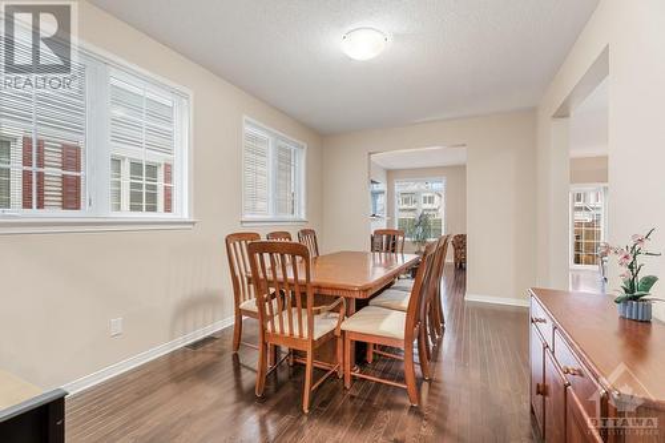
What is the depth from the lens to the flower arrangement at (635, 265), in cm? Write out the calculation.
Edge pixels: (632, 236), (647, 299)
True size across the view ≈ 26.1 cm
Size in the image = √((647 - 632)² + (299 - 236)²) = 65 px
Focal length ≈ 320 px
Distance = focal length · true size / size in the image = 320 · 26.1 / 65 = 128.5 cm
